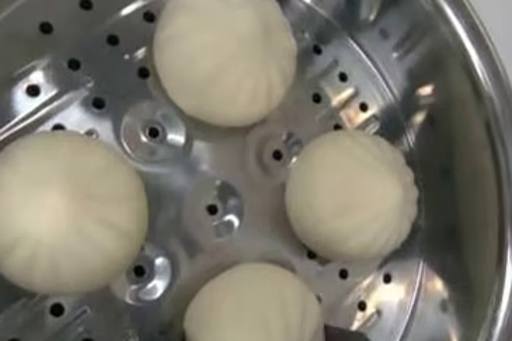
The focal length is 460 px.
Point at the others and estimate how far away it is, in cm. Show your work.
Location: (61, 211)
Opposite edges: (60, 131), (60, 293)
Apparent span = 293 - 131 = 162 px
True span ≈ 7.2 cm
Distance from the camera = focal length × true span / apparent span = 460 × 7.2 / 162 = 20.4 cm
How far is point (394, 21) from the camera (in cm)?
26.2
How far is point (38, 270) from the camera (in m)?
0.196
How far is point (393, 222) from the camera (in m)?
0.245
